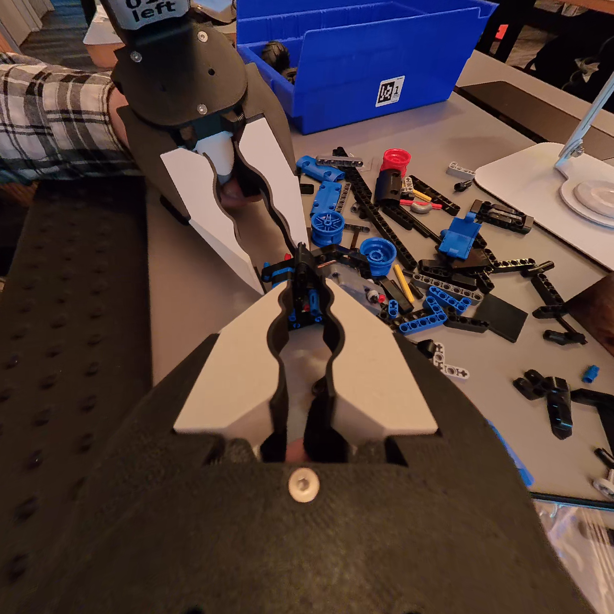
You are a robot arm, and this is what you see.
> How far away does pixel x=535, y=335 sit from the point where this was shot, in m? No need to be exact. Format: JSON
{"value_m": 0.20}
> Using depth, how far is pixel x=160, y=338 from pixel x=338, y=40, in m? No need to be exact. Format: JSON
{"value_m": 0.36}
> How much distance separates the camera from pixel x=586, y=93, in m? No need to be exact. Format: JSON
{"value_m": 1.41}
